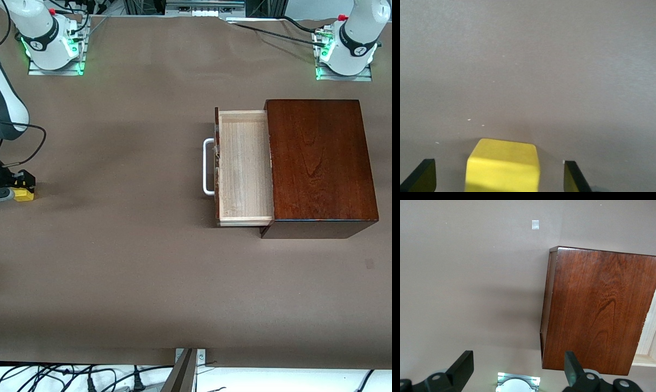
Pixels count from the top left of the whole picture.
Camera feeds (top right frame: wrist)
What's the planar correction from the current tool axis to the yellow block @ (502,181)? 2mm to the right; 0mm down
